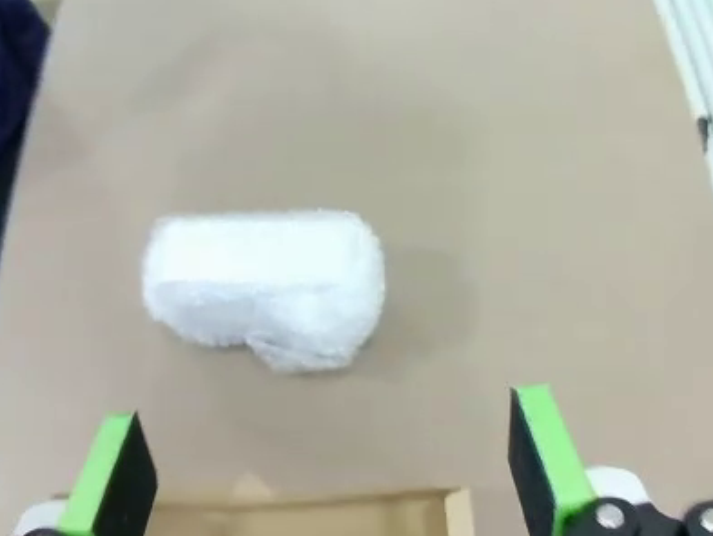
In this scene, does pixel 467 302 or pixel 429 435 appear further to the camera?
pixel 467 302

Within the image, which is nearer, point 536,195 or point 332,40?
point 536,195

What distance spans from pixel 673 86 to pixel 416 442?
384 mm

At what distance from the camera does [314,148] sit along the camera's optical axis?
1.709 feet

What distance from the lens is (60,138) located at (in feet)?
1.754

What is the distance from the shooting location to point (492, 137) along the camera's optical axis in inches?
20.47

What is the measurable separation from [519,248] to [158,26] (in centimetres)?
38.4

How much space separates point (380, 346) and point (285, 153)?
0.568ft

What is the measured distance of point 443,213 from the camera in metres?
0.498

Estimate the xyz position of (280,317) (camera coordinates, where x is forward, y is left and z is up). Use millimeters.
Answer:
(394, 45, -30)

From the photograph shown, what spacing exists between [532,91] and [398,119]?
0.119 meters

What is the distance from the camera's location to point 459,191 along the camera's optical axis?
503 mm

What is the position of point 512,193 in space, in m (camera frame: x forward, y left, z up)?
(0.502, -0.122, 0.057)

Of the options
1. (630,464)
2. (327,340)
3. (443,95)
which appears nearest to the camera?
(327,340)

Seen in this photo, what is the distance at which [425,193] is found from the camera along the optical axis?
50.4 centimetres

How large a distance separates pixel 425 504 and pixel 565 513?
0.338m

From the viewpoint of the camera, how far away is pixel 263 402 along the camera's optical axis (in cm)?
45.1

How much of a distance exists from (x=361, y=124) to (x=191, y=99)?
0.491ft

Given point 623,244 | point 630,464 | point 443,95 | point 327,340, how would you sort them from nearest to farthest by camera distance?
point 327,340 → point 630,464 → point 623,244 → point 443,95

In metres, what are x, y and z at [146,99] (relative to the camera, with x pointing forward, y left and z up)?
(0.545, 0.184, 0.147)

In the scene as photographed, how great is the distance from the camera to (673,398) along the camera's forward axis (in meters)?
0.440

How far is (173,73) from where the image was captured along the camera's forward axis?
553mm
